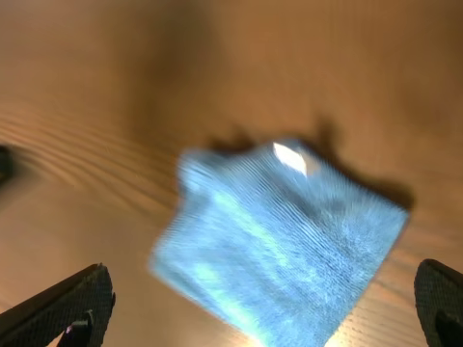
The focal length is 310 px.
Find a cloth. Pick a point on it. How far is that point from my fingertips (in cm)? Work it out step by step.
Where the fingertips would meet: at (256, 287), depth ≈ 9.5 cm
Cloth: at (273, 246), depth ≈ 21.5 cm
Forward = object depth − fingertip depth = 21.5 − 9.5 = 12.0 cm
Right of the fingertips ≈ 1.2 cm
Down from the fingertips ≈ 1.6 cm
Distance = √(forward² + right² + down²) = √(12.0² + 1.2² + 1.6²) = 12.2 cm
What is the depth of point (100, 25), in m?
0.35
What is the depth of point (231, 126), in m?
0.27
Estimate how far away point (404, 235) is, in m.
0.21
